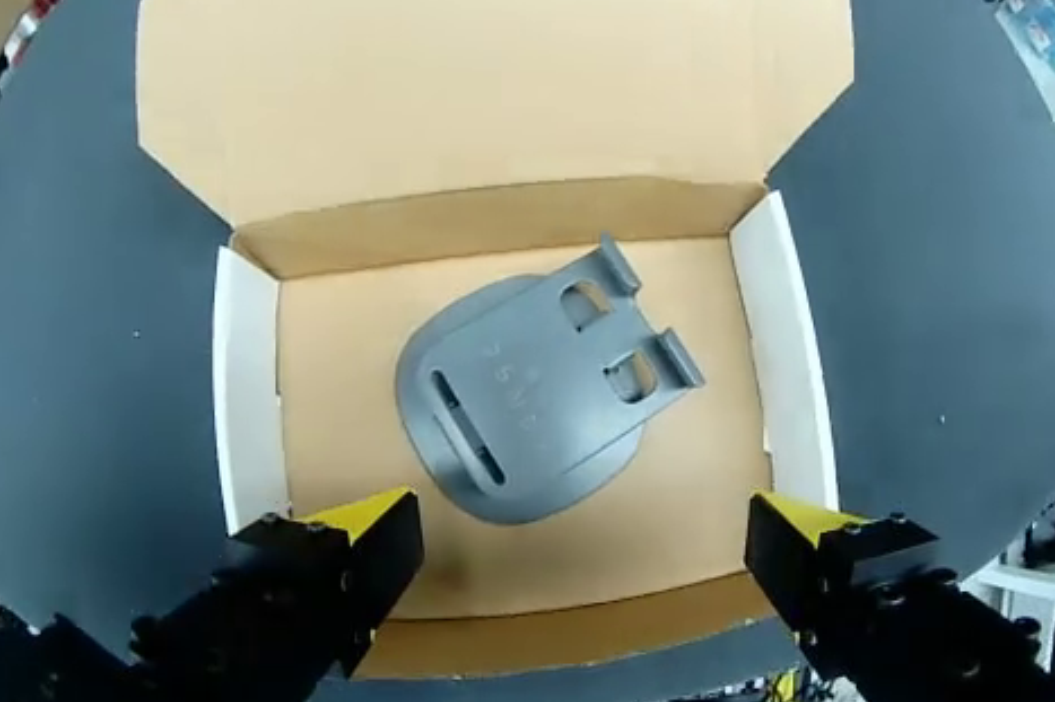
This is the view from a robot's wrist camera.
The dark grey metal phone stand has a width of 9.0 cm.
